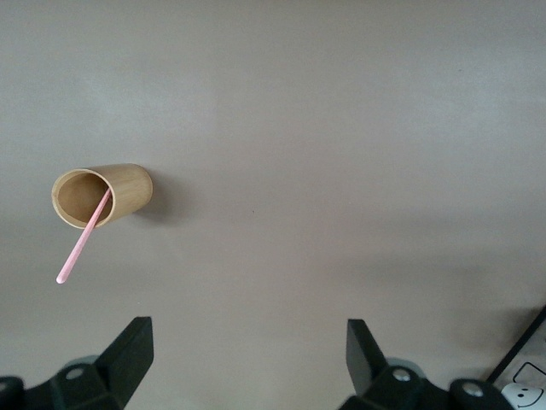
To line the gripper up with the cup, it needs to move 26 centimeters to the left.
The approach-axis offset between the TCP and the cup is 31 centimeters.
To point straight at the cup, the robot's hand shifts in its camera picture up.
